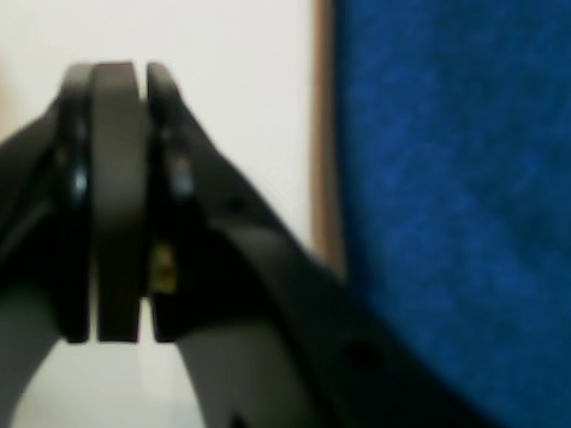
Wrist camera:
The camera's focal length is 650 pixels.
Which is nearer to us in this shot, pixel [480, 298] or pixel [209, 206]? Reply in plain English.

Of pixel [480, 298] and pixel [209, 206], the camera is closer to pixel [209, 206].

When you look at this picture and think about how far things are from the camera, which would you say is nearer, pixel [202, 336] or pixel [117, 17]? Reply in plain English.

Out of pixel [202, 336] and pixel [117, 17], closest to the camera is pixel [202, 336].

Which of pixel [59, 422] or pixel [257, 327] is the shorter distance from the camera? Reply in plain English.

Looking at pixel [59, 422] and pixel [257, 327], what sits nearer the lens is pixel [257, 327].

What depth would a depth sensor at the camera report for pixel [266, 154]? Reply in plain English.

Pixel [266, 154] is at a depth of 0.169m.

What's the 3D distance pixel [480, 298] to pixel [266, 154]? Reply in plain English.

The estimated distance from pixel [266, 154] to pixel [480, 298] is 0.059m.

